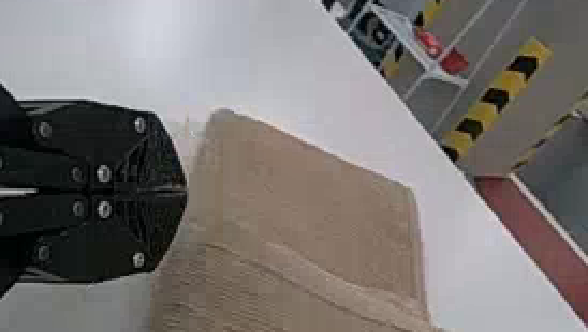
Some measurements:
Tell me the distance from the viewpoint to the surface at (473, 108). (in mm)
2228 millimetres

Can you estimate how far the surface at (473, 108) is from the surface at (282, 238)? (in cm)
213.9 centimetres

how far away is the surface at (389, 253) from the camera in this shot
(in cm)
34.4 centimetres

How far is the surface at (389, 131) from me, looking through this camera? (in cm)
52.7 centimetres

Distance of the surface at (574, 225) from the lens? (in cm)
288.6 centimetres

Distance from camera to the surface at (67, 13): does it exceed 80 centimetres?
no

